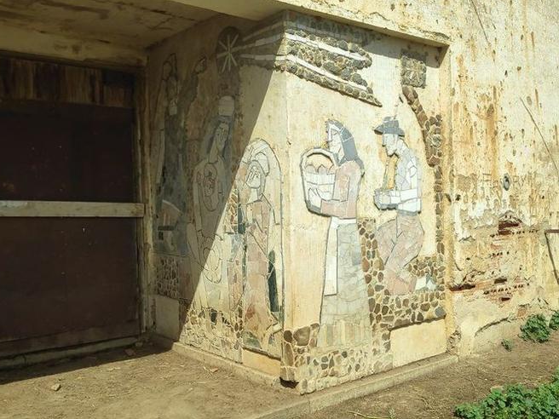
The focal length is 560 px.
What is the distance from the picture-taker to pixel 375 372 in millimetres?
4739

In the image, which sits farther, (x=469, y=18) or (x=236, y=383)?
(x=469, y=18)

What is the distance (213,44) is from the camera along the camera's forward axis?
4917 millimetres

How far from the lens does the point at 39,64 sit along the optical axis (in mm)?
5315

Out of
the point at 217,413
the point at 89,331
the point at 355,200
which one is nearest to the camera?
the point at 217,413

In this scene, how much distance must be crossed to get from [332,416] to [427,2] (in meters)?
3.71

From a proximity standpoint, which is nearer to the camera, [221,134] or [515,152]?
[221,134]

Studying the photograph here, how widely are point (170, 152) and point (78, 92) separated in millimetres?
1079

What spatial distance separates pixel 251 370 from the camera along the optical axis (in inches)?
178

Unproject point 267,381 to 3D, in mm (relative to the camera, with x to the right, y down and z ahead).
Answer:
(-89, 1329, 4341)

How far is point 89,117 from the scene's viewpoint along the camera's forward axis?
5.59 meters

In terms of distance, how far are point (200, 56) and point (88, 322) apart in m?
2.78

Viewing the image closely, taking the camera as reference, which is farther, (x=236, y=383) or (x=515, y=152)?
(x=515, y=152)

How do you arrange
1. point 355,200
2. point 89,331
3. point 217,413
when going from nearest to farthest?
1. point 217,413
2. point 355,200
3. point 89,331

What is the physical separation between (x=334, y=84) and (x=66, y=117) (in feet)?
8.80

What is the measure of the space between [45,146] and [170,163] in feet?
3.81

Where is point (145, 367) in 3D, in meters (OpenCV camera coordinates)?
(-1.19, 1.40, 5.00)

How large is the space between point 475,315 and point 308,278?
7.28ft

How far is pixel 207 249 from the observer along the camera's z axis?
5.03 meters

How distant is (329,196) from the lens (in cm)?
443

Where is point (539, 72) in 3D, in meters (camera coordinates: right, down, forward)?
(3.07, -1.61, 6.64)

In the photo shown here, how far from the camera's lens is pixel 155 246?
5.79 m

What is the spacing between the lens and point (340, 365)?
4.46 meters
